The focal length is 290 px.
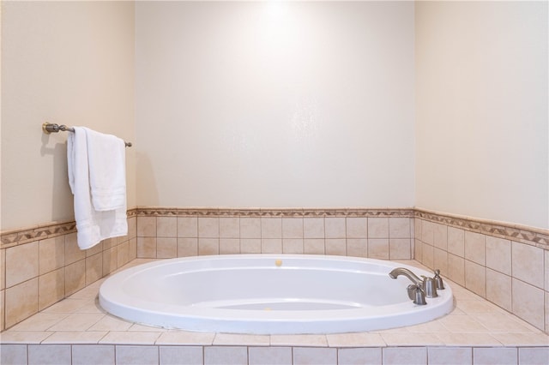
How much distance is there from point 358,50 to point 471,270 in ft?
5.20

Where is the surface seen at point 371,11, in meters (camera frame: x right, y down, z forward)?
(0.70, -1.25, 2.09)

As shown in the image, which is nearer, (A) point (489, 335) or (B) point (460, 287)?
(A) point (489, 335)

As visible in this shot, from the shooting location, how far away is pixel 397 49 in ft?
6.85

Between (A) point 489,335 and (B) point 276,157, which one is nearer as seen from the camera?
(A) point 489,335

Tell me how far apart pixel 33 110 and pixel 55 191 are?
372 mm

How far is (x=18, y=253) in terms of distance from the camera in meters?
1.12

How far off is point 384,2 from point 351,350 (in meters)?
2.25

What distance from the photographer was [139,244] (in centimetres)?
211

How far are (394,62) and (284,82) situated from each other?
81cm

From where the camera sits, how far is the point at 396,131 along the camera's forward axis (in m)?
2.08

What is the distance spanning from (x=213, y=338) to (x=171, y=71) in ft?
5.99

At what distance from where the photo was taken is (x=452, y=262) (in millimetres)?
1620

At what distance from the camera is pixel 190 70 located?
2092 millimetres

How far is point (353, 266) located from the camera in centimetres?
184

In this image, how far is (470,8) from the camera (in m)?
1.48

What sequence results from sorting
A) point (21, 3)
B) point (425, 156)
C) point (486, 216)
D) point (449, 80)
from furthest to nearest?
1. point (425, 156)
2. point (449, 80)
3. point (486, 216)
4. point (21, 3)

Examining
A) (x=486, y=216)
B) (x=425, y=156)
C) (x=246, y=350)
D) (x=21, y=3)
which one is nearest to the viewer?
(x=246, y=350)

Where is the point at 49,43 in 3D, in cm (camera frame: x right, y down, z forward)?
(-101, -62, 129)

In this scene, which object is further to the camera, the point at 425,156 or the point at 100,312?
the point at 425,156

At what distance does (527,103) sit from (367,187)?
1.06 meters

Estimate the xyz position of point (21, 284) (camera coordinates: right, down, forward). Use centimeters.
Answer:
(-101, 40, 114)

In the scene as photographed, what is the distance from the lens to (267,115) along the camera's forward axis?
6.80 ft
